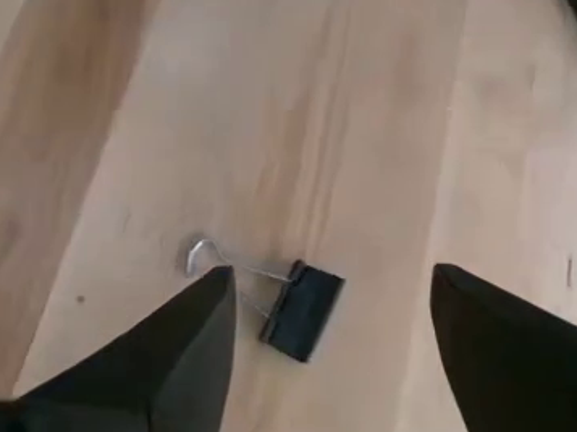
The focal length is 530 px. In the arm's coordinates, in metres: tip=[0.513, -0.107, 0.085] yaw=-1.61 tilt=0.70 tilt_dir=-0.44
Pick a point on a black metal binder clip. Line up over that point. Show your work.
Black metal binder clip: pixel (298, 316)
Where the gripper would land: (242, 308)
Gap right in the image ≈ 0.017 m
Gap up in the image ≈ -0.002 m
Image right, in the arm's axes = (cos(yaw), sin(yaw)) = (cos(-1.61), sin(-1.61)) = (-0.039, -0.999)
Image up, in the arm's axes = (-sin(yaw), cos(yaw)) = (0.999, -0.039)
Move = gap right × image right + gap up × image up = 0.017 × (-0.039, -0.999) + (-0.002) × (0.999, -0.039) = (-0.003, -0.017) m
Target = tip + move = (0.513, -0.107) + (-0.003, -0.017) = (0.510, -0.124) m
Length of the move = √((-0.003)² + (-0.017)²) = 0.017 m
Already lined up (within 0.02 m)? 0.017 < 0.02, so yes
